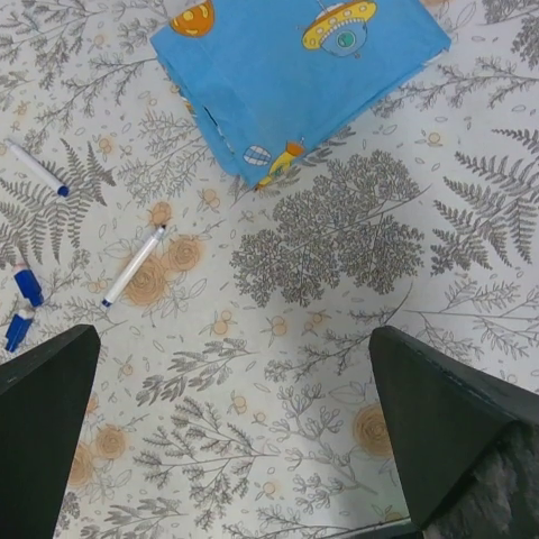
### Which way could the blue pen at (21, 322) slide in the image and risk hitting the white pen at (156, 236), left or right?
right

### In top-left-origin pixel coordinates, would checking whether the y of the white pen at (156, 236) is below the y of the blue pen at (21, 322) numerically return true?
yes

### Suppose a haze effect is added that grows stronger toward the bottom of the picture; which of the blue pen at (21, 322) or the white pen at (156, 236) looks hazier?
the blue pen

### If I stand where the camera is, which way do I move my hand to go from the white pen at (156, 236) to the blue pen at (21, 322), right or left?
left

